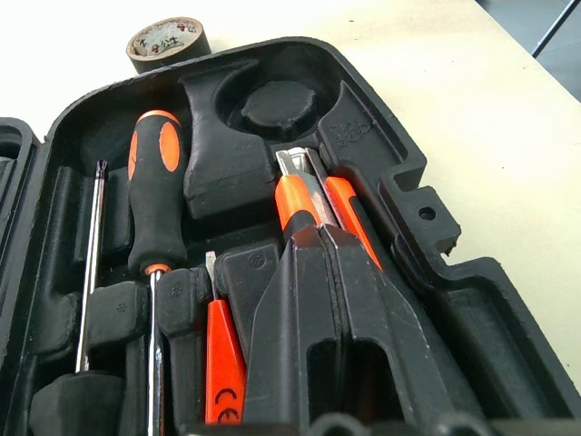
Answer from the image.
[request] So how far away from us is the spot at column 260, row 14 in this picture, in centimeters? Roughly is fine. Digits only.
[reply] 25
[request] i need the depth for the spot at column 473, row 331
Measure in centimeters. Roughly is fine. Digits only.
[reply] 10
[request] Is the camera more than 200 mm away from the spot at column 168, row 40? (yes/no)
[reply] Yes
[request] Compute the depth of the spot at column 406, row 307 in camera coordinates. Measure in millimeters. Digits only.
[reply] 65
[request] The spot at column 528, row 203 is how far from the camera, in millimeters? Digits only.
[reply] 140
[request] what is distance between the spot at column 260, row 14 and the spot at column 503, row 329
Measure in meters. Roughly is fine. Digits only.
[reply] 0.25
